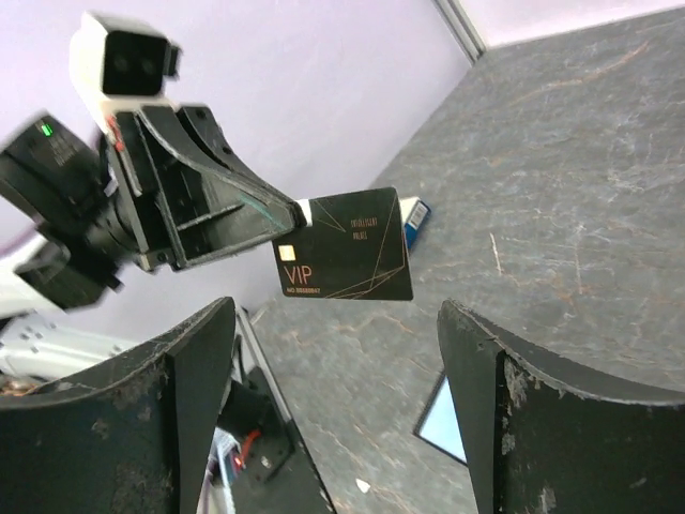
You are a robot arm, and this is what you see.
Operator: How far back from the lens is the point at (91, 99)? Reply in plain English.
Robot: The depth of the point at (91, 99) is 25.5 cm.
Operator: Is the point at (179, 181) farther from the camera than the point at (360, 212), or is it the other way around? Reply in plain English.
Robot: When the point at (179, 181) and the point at (360, 212) are compared by camera distance, the farther is the point at (179, 181).
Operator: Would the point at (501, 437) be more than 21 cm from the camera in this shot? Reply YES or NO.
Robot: NO.
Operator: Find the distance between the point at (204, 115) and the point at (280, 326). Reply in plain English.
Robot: distance from the point at (204, 115) to the point at (280, 326) is roughly 47.8 cm
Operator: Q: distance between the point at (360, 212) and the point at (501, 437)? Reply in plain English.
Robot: The distance separating the point at (360, 212) and the point at (501, 437) is roughly 12.9 cm.
